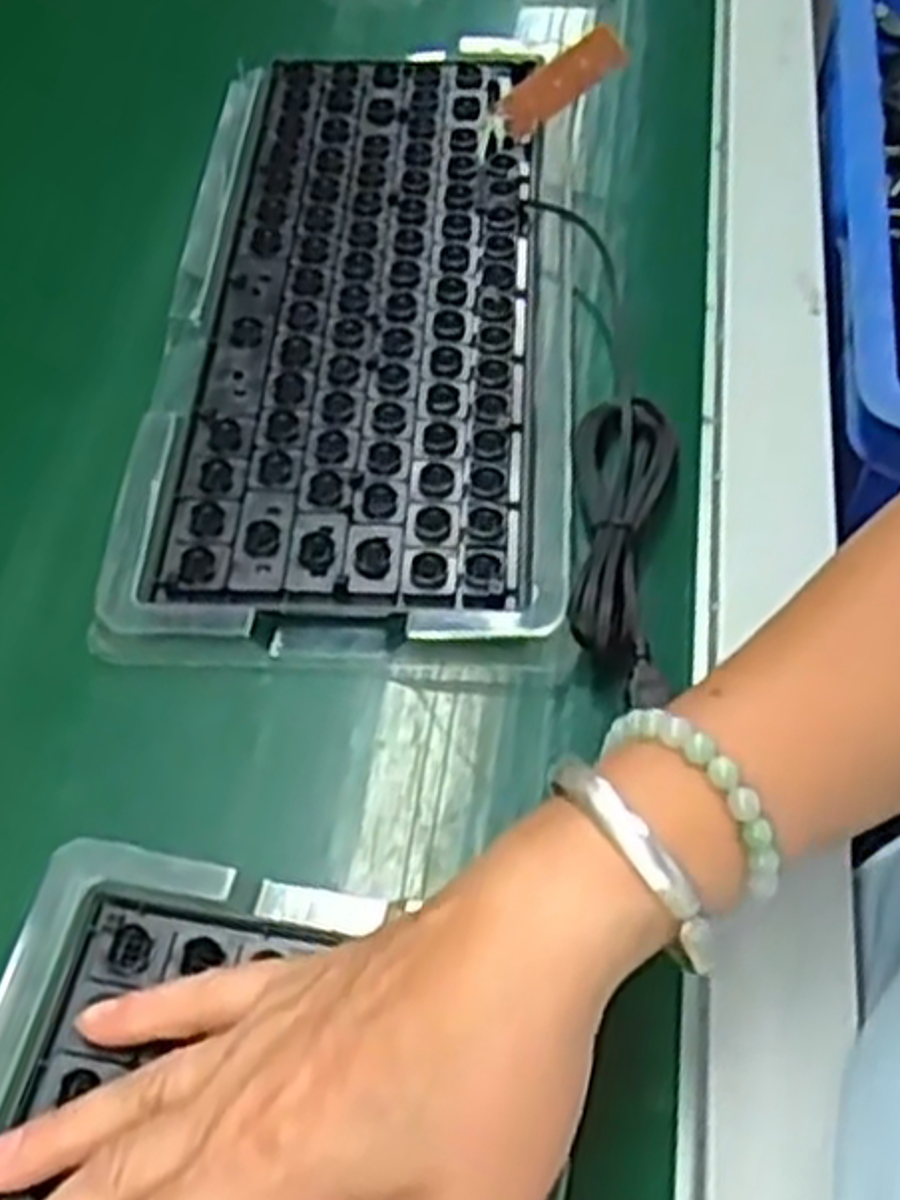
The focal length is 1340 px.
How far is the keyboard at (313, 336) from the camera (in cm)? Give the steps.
Opposite edges: (344, 59), (344, 609)
Physical span ~ 21.6 cm
Apparent span = 609 - 59 = 550 px
Depth = focal length * physical span / apparent span = 1340 * 21.6 / 550 = 52.6 cm
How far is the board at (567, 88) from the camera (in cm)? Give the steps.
Opposite edges: (499, 127), (619, 36)
Physical span ~ 6.4 cm
Apparent span = sqrt((619 - 499)**2 + (127 - 36)**2) = 151 px
Depth = focal length * physical span / apparent span = 1340 * 6.4 / 151 = 56.8 cm
